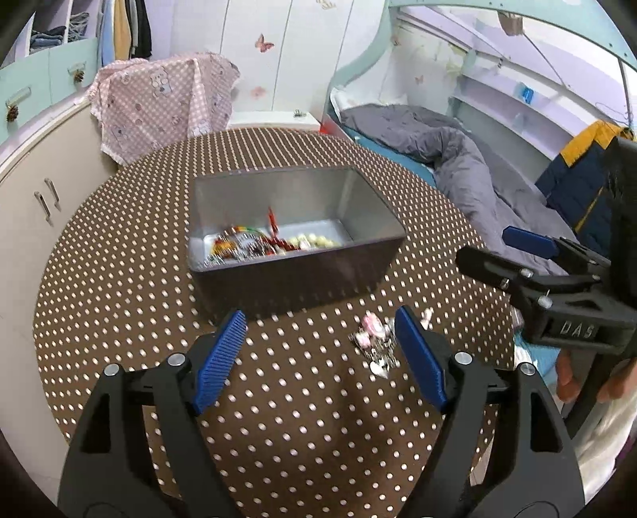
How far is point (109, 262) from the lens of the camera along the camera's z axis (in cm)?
17.2

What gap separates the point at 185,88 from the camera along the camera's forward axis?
26.67 inches

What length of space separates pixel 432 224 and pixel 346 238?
135 millimetres

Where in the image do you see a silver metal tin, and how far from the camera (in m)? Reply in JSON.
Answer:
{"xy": [374, 247], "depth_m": 0.156}

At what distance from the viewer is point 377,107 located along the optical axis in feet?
4.53

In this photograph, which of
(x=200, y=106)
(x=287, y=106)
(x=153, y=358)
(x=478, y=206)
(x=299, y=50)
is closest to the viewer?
(x=153, y=358)

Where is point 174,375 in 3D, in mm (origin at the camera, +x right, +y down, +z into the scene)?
(-46, 41, 60)

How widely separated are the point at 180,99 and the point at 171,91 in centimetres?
5.4

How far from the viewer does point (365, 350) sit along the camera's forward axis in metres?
0.17

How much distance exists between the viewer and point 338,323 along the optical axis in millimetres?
181

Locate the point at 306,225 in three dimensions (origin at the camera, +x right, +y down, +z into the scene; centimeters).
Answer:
(-1.3, -2.1, 24.7)

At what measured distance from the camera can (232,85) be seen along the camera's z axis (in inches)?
44.77

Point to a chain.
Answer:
(374, 339)

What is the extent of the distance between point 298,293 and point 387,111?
1.54m

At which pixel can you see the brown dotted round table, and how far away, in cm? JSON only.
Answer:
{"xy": [119, 255], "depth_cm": 17.9}

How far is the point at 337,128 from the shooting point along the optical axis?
1.42m

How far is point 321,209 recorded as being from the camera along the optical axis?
0.24 meters

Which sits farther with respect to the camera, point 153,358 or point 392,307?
point 392,307

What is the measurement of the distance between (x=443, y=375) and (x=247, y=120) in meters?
1.55

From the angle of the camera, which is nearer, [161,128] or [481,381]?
[481,381]
